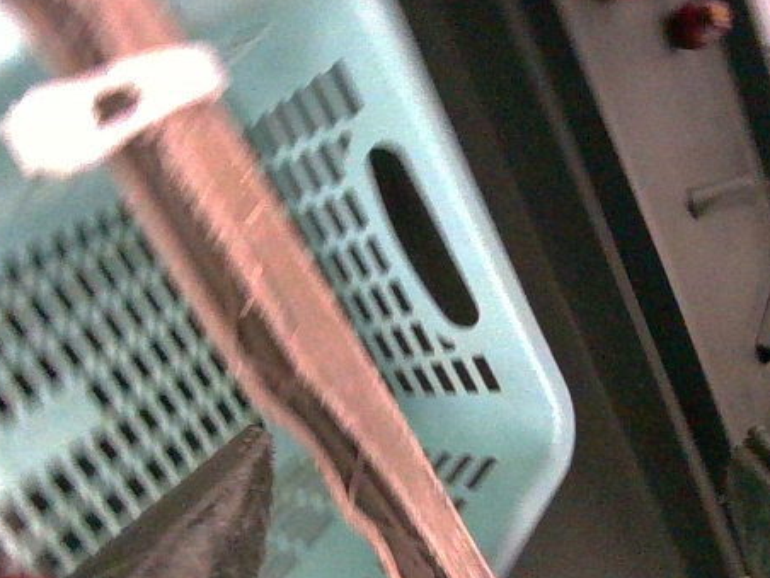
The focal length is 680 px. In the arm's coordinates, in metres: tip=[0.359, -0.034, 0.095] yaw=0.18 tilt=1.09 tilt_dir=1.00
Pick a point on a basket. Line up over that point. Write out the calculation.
Basket: pixel (459, 382)
Spot straight below the gripper: (392, 443)
Offset right in the image ≈ 0.248 m
Offset up in the image ≈ 0.031 m
Image right, in the arm's axes = (cos(yaw), sin(yaw)) = (cos(0.18), sin(0.18)) = (0.984, 0.179)
Image up, in the arm's axes = (-sin(yaw), cos(yaw)) = (-0.179, 0.984)
Move = offset right × image right + offset up × image up = 0.248 × (0.984, 0.179) + 0.031 × (-0.179, 0.984) = (0.238, 0.075) m
New position = tip + move = (0.359, -0.034) + (0.238, 0.075) = (0.597, 0.041) m
Length of the move = √(0.238² + 0.075²) = 0.250 m
Lined up to begin with (within 0.02 m)? 0.250 ≥ 0.02, so no
